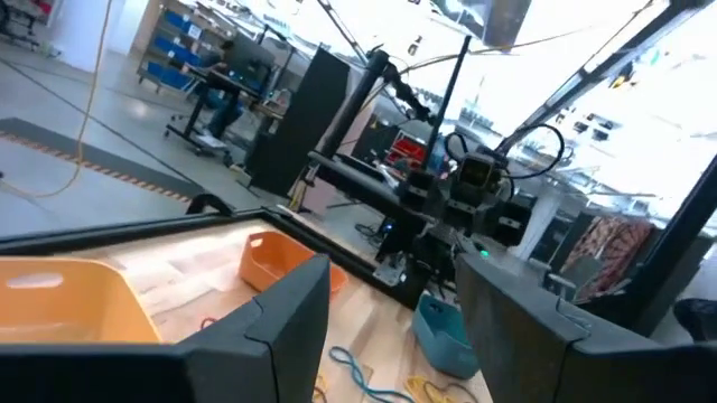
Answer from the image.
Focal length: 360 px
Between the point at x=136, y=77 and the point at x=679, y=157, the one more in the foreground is the point at x=679, y=157.
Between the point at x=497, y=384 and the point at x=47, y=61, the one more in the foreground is the point at x=497, y=384.
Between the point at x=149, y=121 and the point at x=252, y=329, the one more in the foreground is the point at x=252, y=329.
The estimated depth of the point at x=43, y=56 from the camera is 16.1 ft.
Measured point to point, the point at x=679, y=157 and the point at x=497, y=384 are 17.9 ft apart.
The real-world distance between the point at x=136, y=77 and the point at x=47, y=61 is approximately 3.4 ft.
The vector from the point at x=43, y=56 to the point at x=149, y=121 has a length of 6.3 ft.
